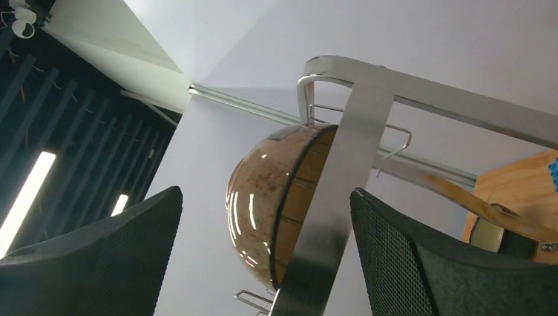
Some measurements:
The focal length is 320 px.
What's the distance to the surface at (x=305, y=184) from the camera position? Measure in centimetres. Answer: 21.9 centimetres.
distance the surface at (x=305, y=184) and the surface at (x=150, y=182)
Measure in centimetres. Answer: 289.3 centimetres.
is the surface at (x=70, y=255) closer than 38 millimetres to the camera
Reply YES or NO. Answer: NO.
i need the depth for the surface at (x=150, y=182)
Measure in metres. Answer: 2.857 metres.
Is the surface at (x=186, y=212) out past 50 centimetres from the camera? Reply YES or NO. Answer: YES.
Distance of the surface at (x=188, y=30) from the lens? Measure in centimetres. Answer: 71.4 centimetres.
